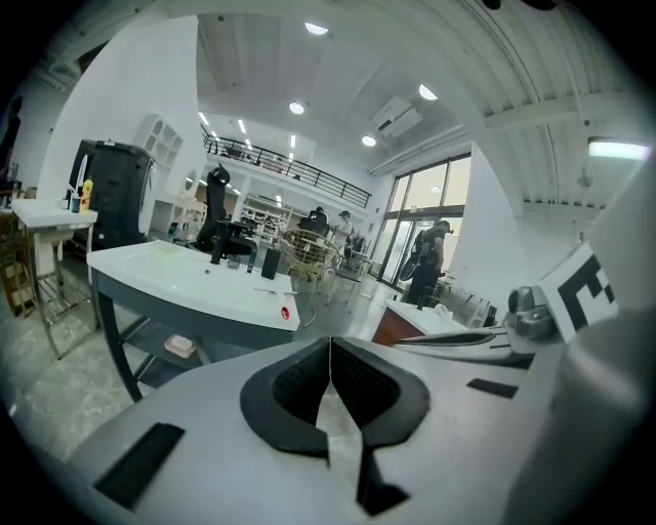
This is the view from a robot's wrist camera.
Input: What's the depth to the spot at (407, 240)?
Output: 179.1 in
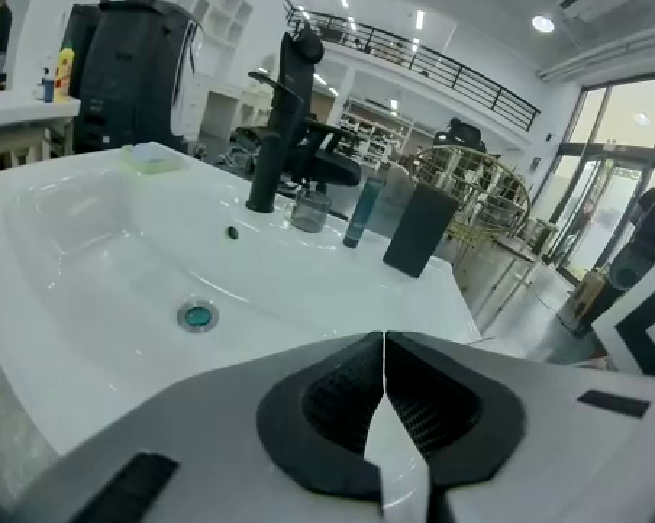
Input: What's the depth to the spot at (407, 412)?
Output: 3.4 in
